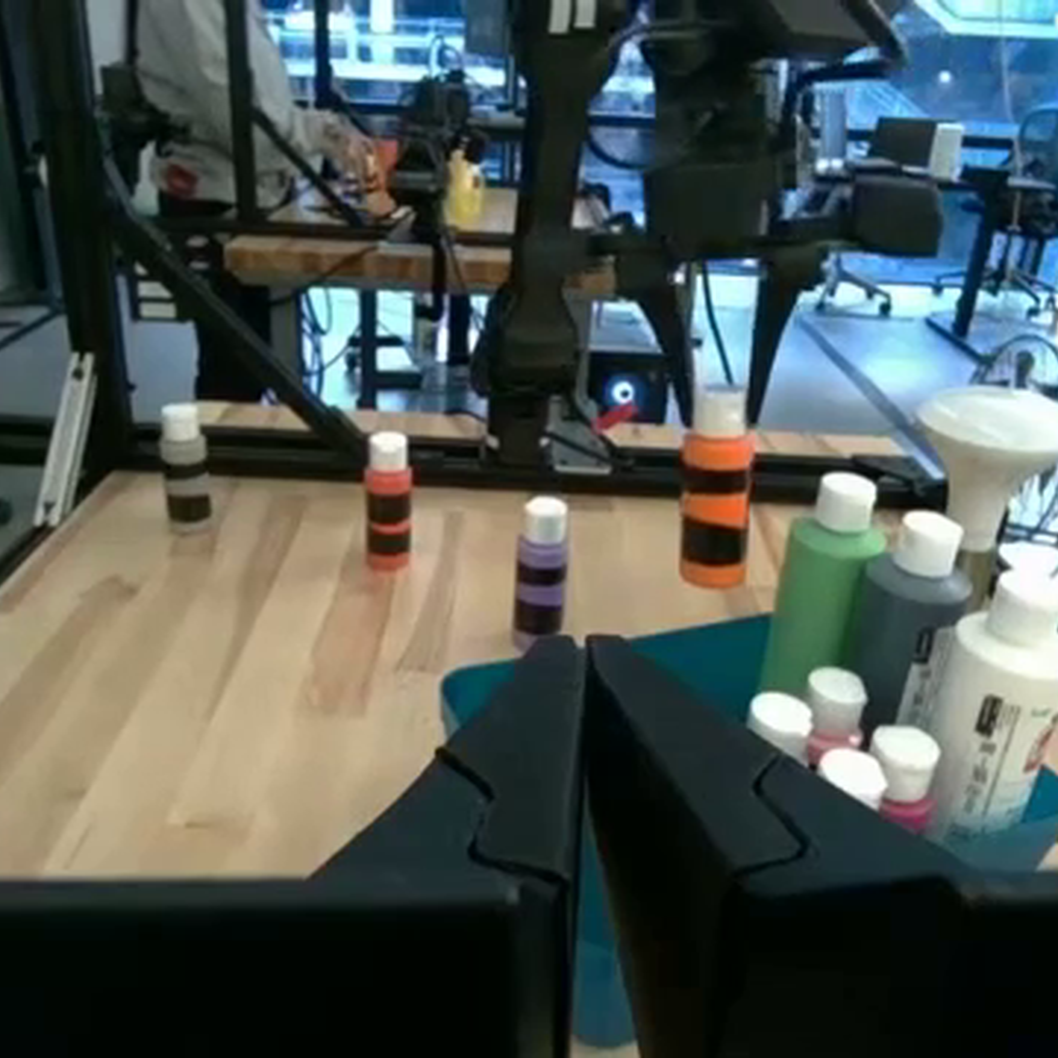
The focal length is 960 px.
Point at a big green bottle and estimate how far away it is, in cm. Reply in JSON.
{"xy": [839, 542], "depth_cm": 48.0}
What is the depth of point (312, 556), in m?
0.722
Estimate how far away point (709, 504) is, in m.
0.542
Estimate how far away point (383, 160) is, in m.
1.645
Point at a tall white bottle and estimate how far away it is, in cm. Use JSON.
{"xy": [1006, 674], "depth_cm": 39.0}
